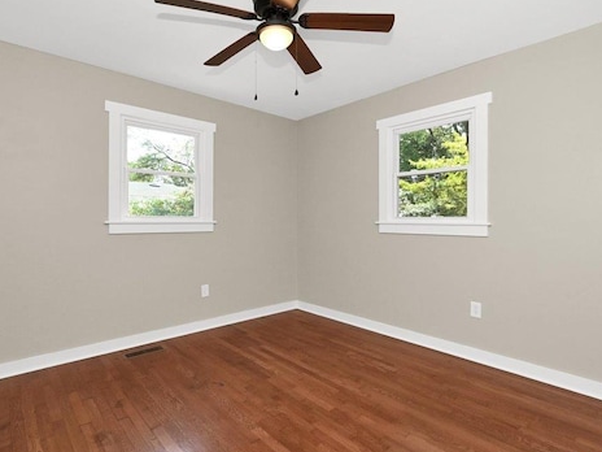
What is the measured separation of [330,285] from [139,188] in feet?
8.12

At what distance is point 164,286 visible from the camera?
3484 mm

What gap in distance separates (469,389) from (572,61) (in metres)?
2.50

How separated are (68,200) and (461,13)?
3.38 metres

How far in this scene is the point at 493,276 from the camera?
2965 mm

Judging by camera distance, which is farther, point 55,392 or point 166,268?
point 166,268

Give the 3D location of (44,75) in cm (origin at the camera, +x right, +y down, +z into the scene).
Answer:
(-214, -125, 277)

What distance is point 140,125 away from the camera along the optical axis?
339 centimetres

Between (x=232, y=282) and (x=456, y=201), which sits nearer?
(x=456, y=201)

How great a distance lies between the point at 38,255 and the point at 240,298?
6.91ft

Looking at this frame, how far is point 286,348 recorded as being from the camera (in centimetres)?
325

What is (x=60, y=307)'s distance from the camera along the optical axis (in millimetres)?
2834

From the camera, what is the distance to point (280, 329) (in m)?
3.83

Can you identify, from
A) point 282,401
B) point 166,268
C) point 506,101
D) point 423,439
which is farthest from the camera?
point 166,268

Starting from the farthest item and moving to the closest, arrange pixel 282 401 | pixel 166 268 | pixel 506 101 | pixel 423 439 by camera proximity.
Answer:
pixel 166 268
pixel 506 101
pixel 282 401
pixel 423 439

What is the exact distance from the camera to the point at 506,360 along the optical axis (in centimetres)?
287

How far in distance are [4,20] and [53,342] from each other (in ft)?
8.09

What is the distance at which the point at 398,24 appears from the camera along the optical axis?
2.48 meters

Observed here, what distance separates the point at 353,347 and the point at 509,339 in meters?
1.30

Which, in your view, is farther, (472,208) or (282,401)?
(472,208)

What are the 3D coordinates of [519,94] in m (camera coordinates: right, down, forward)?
(1.75, -1.06, 2.83)

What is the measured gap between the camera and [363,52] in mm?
2883

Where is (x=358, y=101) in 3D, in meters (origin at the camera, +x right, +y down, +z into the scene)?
(0.66, -1.44, 4.02)
